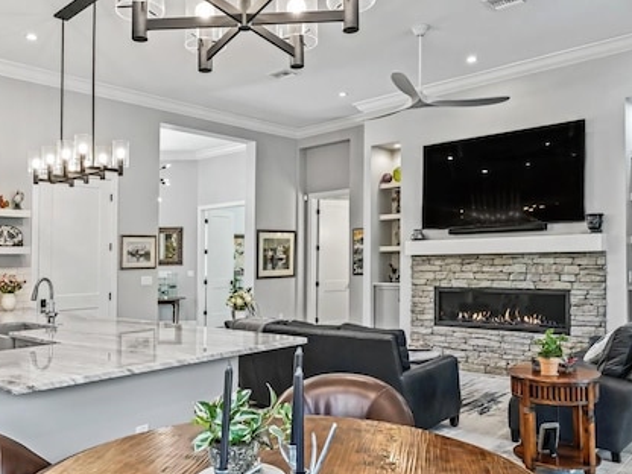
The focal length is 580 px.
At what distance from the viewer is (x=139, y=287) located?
23.9 feet

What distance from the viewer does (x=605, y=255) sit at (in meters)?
6.20

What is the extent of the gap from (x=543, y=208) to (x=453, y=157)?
4.10ft

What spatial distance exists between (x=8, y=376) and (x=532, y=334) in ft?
18.7

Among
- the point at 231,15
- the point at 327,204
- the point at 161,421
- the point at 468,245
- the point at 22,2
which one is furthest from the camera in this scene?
the point at 327,204

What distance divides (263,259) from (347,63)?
365 cm

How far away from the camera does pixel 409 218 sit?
770cm

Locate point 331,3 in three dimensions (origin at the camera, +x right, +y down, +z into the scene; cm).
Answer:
(6, -95, 239)

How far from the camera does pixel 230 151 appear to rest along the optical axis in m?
10.7

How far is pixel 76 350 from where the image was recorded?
9.74 ft

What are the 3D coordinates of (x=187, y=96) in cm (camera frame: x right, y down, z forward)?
(-171, -187, 760)

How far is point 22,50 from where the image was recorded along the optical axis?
5744 millimetres

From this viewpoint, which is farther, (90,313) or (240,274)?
(240,274)

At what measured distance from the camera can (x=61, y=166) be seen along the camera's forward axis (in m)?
4.68

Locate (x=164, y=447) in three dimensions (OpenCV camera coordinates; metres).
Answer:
(-0.45, 0.63, 1.68)

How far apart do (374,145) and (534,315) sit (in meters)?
3.06

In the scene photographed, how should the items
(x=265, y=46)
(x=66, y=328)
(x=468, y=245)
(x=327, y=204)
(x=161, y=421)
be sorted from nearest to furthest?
(x=161, y=421)
(x=66, y=328)
(x=265, y=46)
(x=468, y=245)
(x=327, y=204)

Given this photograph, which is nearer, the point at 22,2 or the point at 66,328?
the point at 66,328

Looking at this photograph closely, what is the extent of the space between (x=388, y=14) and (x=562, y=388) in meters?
3.44

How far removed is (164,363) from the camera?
105 inches

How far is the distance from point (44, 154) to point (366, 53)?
3411 millimetres

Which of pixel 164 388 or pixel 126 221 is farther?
pixel 126 221

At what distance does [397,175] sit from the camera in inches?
325
